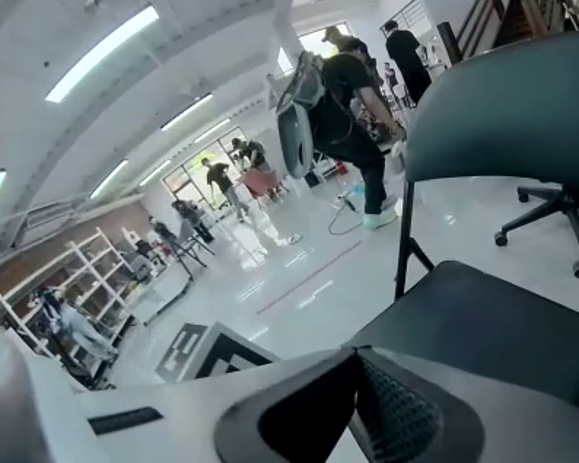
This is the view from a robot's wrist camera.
Is point (x=474, y=169) nearer the camera than point (x=442, y=227), or is it the reverse?
point (x=474, y=169)
between point (x=330, y=300) and point (x=238, y=256) which is further from camera
point (x=238, y=256)
Measure the straight-line distance from point (x=474, y=169) to point (x=314, y=34). (Unit: m)
3.98
How far away from the viewer does point (x=241, y=290) sit, in m?
2.07
